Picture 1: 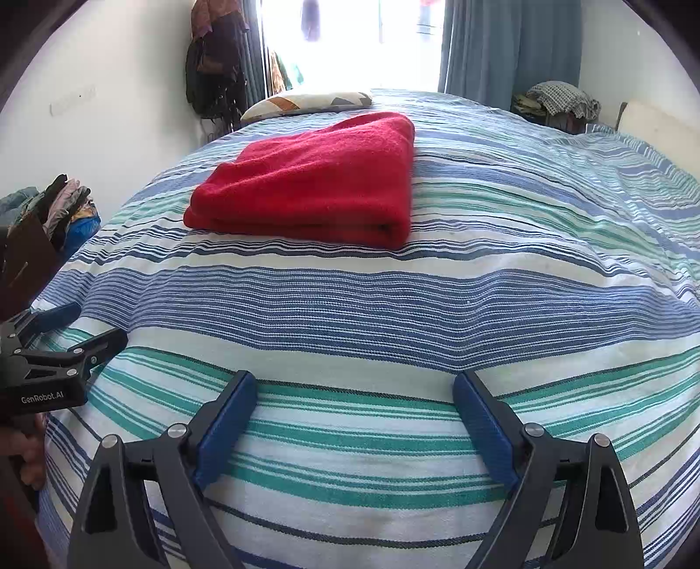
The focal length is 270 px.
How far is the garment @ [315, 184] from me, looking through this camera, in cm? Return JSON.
{"answer_cm": 17.5}
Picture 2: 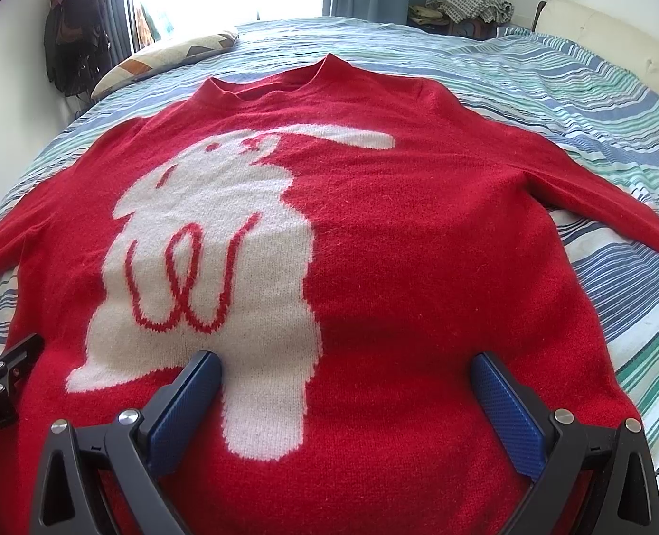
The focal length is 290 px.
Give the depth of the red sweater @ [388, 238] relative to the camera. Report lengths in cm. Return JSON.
{"answer_cm": 11.7}
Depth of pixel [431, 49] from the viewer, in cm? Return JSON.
{"answer_cm": 58.3}
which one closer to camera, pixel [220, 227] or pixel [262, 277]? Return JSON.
{"answer": "pixel [262, 277]"}
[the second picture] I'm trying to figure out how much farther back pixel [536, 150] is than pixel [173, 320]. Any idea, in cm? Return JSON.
{"answer_cm": 9.3}
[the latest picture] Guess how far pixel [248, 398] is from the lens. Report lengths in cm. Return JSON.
{"answer_cm": 8.9}
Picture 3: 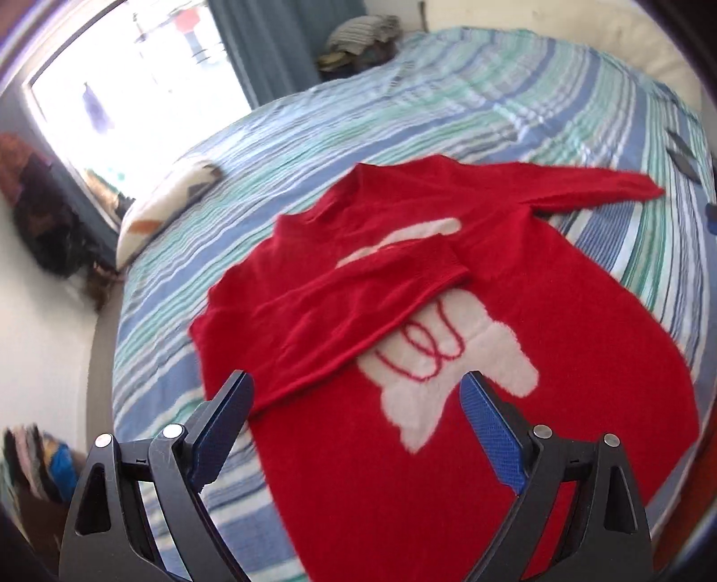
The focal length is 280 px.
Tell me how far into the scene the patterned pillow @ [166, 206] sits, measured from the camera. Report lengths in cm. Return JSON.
{"answer_cm": 55.7}
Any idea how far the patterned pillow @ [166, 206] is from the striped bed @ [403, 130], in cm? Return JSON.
{"answer_cm": 59.3}
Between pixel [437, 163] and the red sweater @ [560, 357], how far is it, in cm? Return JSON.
{"answer_cm": 27.8}
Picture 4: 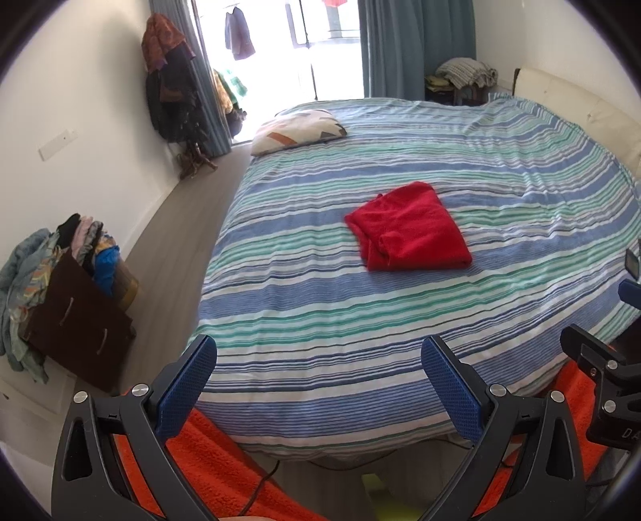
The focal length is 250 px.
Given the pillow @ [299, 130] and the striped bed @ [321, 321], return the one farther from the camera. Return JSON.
{"answer": "pillow"}
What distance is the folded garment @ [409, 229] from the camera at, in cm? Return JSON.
{"answer_cm": 43.2}
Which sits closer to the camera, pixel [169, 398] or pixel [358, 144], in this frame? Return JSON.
{"answer": "pixel [169, 398]"}
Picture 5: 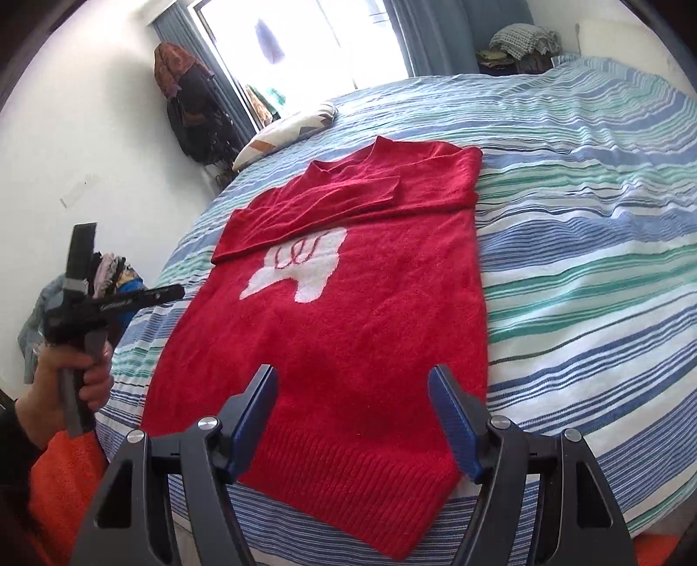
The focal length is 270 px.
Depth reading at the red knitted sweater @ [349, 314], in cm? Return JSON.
{"answer_cm": 20.4}
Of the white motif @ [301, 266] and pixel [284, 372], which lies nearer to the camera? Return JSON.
{"answer": "pixel [284, 372]"}
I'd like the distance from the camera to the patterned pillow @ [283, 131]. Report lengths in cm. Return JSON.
{"answer_cm": 76.2}
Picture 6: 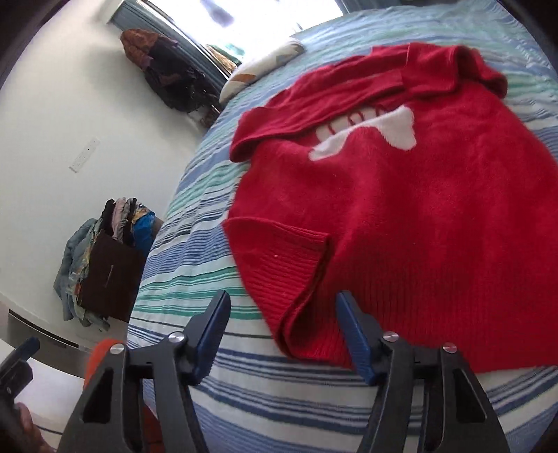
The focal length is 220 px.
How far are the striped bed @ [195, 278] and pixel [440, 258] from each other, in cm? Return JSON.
{"answer_cm": 23.5}
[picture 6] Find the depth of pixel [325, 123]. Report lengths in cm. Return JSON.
{"answer_cm": 21.4}
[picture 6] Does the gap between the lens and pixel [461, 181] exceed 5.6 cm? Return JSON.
{"answer": true}
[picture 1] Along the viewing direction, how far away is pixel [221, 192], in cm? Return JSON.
{"answer_cm": 17.6}
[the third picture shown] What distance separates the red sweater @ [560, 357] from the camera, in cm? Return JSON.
{"answer_cm": 15.8}
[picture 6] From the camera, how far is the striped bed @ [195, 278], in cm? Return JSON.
{"answer_cm": 23.4}
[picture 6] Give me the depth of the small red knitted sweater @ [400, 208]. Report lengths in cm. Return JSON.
{"answer_cm": 10.9}
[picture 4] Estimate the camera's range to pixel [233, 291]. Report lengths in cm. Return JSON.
{"answer_cm": 43.3}
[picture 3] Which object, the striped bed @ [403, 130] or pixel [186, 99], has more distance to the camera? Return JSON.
{"answer": "pixel [186, 99]"}
